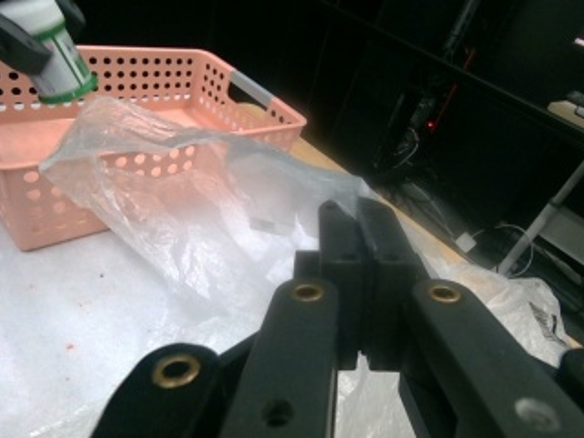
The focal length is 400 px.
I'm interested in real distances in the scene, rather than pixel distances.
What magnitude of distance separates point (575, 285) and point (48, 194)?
6.736 feet

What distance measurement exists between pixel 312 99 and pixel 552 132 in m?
0.84

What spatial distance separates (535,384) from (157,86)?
55.1 centimetres

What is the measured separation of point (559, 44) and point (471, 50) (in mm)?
392

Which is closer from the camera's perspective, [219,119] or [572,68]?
[219,119]

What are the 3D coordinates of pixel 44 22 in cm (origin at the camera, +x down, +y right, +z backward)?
(-11.9, -14.9, -25.0)

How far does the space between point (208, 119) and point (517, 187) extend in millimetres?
1469

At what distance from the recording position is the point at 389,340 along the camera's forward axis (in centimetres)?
8.0

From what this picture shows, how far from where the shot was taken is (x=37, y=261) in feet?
1.01

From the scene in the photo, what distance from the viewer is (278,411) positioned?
4.9 centimetres

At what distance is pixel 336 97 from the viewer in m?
1.54

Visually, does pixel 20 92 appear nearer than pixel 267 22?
Yes

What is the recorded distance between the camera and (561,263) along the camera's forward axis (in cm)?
158.4

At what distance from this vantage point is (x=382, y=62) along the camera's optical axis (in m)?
1.52

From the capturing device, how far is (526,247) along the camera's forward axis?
4.883 ft

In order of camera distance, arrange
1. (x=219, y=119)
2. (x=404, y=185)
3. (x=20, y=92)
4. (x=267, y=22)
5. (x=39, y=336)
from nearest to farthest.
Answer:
1. (x=39, y=336)
2. (x=20, y=92)
3. (x=219, y=119)
4. (x=267, y=22)
5. (x=404, y=185)

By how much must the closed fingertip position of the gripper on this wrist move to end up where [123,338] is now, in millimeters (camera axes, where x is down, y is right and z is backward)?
(74, -131, -165)

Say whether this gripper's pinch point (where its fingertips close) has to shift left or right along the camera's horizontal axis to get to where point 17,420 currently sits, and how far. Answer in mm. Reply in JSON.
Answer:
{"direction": "left", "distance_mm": 165}

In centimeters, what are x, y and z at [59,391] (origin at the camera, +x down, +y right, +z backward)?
(10.1, -13.5, -24.1)

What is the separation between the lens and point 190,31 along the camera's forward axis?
1.30m

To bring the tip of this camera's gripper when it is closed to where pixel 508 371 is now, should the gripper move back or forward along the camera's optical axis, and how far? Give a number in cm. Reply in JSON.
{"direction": "back", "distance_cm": 6.0}

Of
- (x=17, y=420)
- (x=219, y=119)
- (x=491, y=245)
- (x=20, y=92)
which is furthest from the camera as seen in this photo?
(x=491, y=245)

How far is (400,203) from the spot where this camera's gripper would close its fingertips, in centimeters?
185.2

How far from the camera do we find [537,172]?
1.49 m

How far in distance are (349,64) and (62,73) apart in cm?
134.3

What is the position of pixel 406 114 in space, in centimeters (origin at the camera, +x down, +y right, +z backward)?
(-49.6, 54.0, -183.5)

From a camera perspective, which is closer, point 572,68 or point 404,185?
point 572,68
